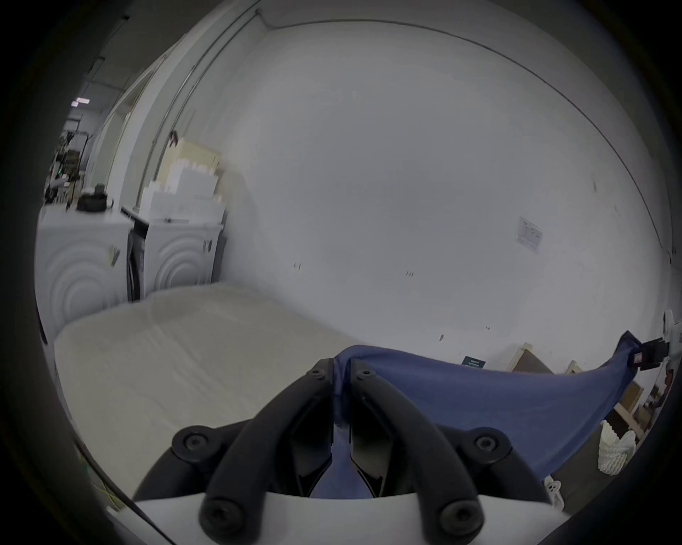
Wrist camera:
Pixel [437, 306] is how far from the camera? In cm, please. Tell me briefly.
Along the camera's viewing axis, pixel [437, 306] is 106.7 centimetres out.
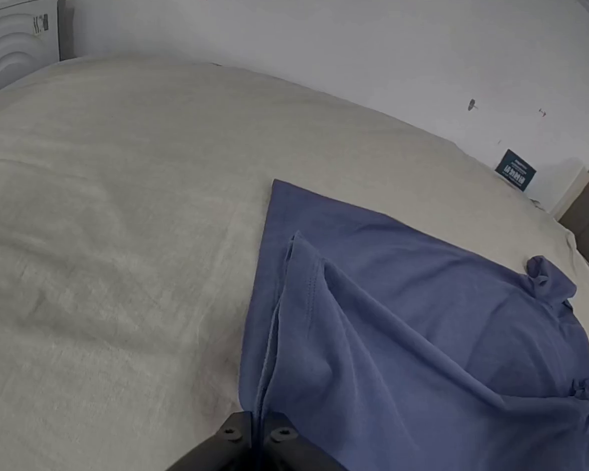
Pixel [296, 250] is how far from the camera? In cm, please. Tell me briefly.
Along the camera's viewing axis, pixel [296, 250] is 25.7 centimetres out.
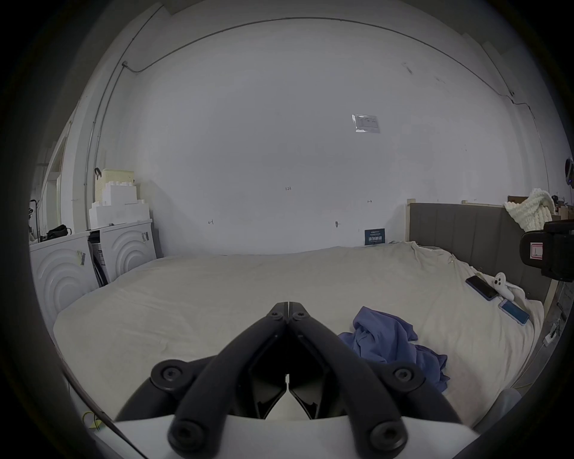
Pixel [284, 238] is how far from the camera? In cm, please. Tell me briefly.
Along the camera's viewing axis, pixel [284, 238] is 126.0 centimetres out.
